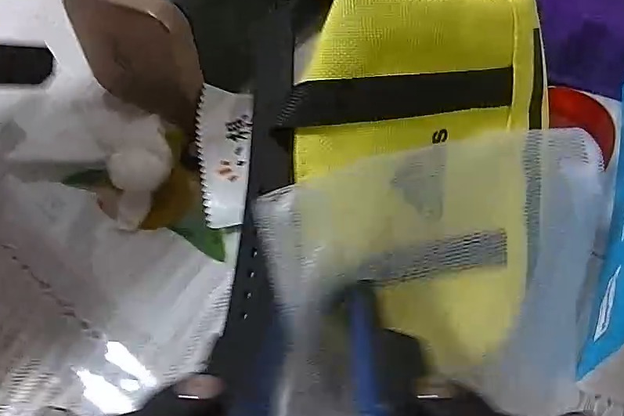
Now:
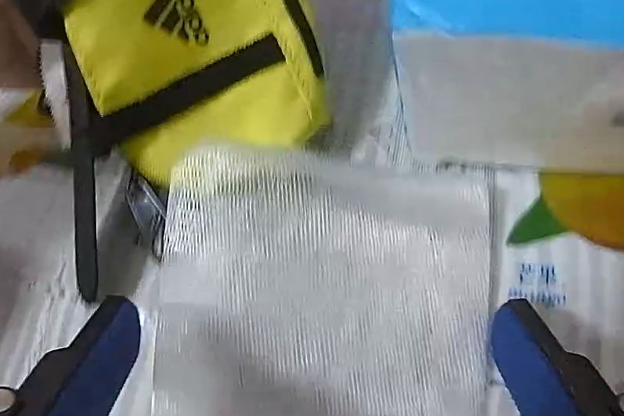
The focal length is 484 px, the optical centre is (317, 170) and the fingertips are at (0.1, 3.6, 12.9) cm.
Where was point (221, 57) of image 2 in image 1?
[447, 241]
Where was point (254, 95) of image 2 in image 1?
[464, 289]
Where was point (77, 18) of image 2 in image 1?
[313, 148]
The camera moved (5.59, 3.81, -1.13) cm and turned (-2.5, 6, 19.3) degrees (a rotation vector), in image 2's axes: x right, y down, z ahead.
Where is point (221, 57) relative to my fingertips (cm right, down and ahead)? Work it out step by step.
In image 1: (447, 241)
Lens distortion: small
Corrected for the turn = (447, 241) rotated by (2.5, -6, -19.3) degrees = (407, 181)
Disparity in x = 407 - 221 = 186 px
Pixels from centre = 407 - 317 = 90 px
Depth = (focal length * move right - pixels from centre * move ahead) / disparity = (484 * 5.59 - 90 * (-1.13)) / 186 = (2705.56 - (-101.7)) / 186 = 2807.26 / 186 = 15.1 cm
Right of the camera = (x - centre x) * depth / focal length = (221 - 317) * 15.1 / 484 = -3.0 cm
Down from the camera = (y - centre y) * depth / focal length = (57 - 170) * 15.1 / 484 = -3.5 cm
Offset = (right, down, depth) - fingertips = (-3.0, -3.5, 15.1) - (0.1, 3.6, 12.9) = (-3.1, -7.1, 2.2) cm
Would the fingertips close on that exact spot? no
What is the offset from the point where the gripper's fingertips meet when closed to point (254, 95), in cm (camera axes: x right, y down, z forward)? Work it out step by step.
In image 1: (464, 289)
Lens distortion: small
Corrected for the turn = (464, 289) rotated by (2.5, -6, -19.3) degrees = (436, 219)
Disparity in x = 436 - 254 = 182 px
Pixels from centre = 436 - 317 = 119 px
Depth = (focal length * move right - pixels from centre * move ahead) / disparity = (484 * 5.59 - 119 * (-1.13)) / 182 = (2705.56 - (-134.47)) / 182 = 2840.03 / 182 = 15.6 cm
Right of the camera = (x - centre x) * depth / focal length = (254 - 317) * 15.6 / 484 = -2.0 cm
Down from the camera = (y - centre y) * depth / focal length = (95 - 170) * 15.6 / 484 = -2.4 cm
Offset = (right, down, depth) - fingertips = (-2.0, -2.4, 15.6) - (0.1, 3.6, 12.9) = (-2.1, -6.0, 2.7) cm
Would the fingertips close on that exact spot? no
